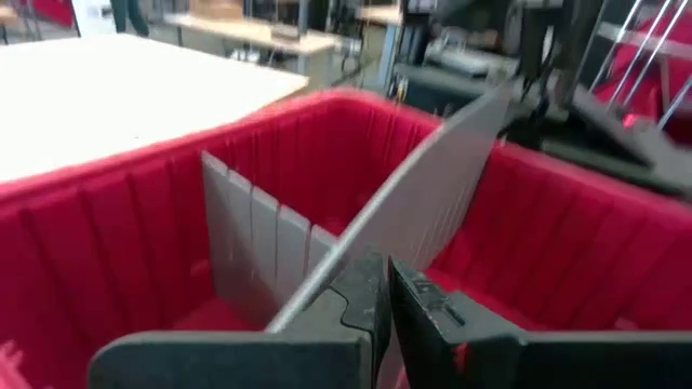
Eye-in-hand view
Query: The point at (566, 304) and the point at (165, 65): which of them is farther from the lens? Answer in JSON.
Result: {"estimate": "point at (165, 65)"}
Query: What's the depth of the point at (201, 314) in this frame? Answer in millimeters. Answer in JSON.
Result: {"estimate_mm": 370}
Query: From this vantage point, how far off is the point at (144, 277)? Answer in millimeters. Answer in JSON.
Result: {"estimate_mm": 307}
Query: How much distance lies between the point at (566, 304) and the point at (201, 314), point to point? Answer in millimeters. Answer in JSON.
Result: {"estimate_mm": 390}
